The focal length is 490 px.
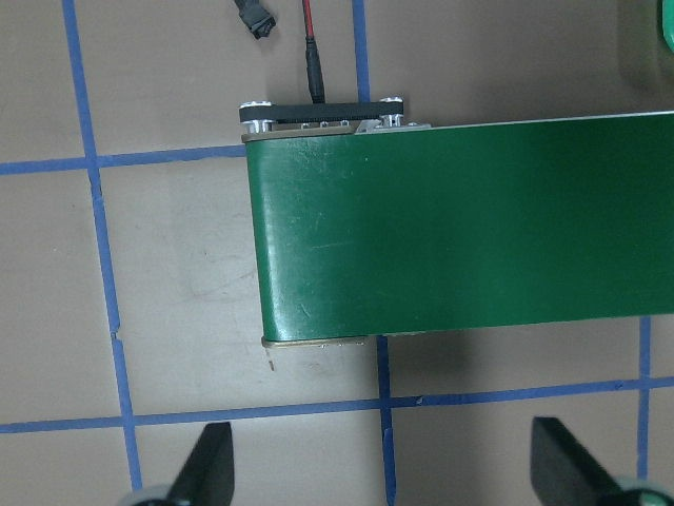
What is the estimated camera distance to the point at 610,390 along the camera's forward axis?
0.451m

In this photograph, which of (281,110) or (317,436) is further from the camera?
(317,436)

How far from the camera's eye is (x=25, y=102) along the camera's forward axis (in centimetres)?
41.4

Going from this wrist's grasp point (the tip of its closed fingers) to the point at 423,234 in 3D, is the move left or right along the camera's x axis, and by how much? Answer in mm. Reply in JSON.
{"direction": "right", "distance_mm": 50}

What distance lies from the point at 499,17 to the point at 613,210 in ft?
0.603

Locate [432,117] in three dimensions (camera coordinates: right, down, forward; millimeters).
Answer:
(79, -117, 416)

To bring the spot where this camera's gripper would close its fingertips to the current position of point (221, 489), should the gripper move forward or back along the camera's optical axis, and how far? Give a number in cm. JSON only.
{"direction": "back", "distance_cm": 2.9}

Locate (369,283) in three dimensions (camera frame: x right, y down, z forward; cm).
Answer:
(2.2, 2.1, 36.4)

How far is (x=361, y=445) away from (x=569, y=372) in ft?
0.666

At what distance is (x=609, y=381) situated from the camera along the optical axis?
1.476 feet

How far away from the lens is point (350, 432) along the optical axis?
0.457m

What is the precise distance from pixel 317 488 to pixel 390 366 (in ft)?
0.456

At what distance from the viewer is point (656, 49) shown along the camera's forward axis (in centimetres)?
40.9

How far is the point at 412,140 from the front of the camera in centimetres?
35.0

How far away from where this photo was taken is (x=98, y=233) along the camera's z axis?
43.0 cm

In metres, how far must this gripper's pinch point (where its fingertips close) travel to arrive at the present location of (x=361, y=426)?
0.313

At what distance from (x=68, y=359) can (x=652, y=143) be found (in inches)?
20.25

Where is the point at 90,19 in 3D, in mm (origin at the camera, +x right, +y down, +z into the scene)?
(-207, -195, 404)

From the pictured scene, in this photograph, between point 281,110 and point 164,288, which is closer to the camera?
point 281,110

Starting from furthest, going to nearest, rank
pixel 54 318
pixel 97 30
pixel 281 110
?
pixel 54 318, pixel 97 30, pixel 281 110

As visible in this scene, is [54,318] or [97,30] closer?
[97,30]

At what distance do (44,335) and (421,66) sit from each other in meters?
0.410

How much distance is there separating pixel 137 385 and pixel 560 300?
37.2 cm

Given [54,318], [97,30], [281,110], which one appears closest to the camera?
[281,110]

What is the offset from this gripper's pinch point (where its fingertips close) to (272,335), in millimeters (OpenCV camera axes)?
(-63, 4, 209)

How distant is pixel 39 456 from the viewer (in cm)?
45.9

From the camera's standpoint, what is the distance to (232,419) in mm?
455
